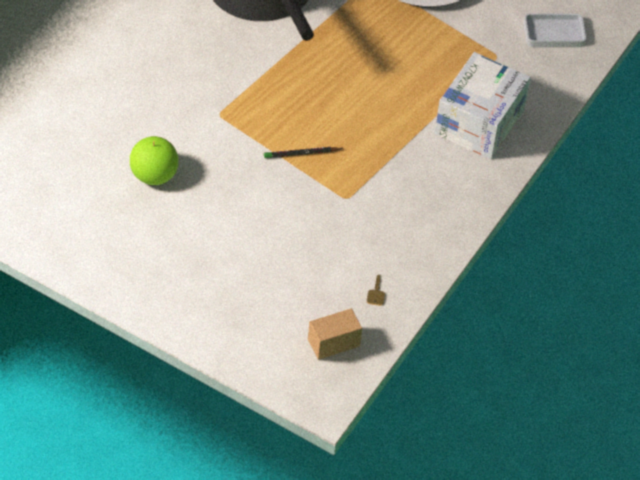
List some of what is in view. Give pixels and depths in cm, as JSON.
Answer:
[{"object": "tray", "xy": [554, 30], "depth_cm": 381.0}, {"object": "box", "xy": [334, 333], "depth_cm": 332.0}]

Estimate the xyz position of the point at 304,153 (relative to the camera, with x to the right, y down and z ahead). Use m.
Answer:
(-0.026, -0.145, 3.596)

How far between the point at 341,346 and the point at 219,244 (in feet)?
0.935

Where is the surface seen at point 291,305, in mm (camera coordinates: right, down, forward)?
(-45, 104, 3411)

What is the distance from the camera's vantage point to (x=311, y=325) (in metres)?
3.328

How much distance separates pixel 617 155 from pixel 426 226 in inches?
46.06

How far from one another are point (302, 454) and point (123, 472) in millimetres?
341

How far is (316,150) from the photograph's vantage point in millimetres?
3598

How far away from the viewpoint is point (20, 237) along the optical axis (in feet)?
11.359

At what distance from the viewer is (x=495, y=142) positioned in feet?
11.793

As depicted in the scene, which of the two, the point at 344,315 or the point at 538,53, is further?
the point at 538,53

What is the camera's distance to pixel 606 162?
15.008 feet

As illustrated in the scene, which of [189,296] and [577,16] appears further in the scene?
[577,16]

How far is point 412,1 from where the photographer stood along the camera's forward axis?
3.809 metres

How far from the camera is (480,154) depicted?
362.5 cm

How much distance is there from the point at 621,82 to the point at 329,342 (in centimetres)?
162.1

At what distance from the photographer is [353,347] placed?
3.363 metres

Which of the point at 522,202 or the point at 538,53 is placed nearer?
the point at 538,53
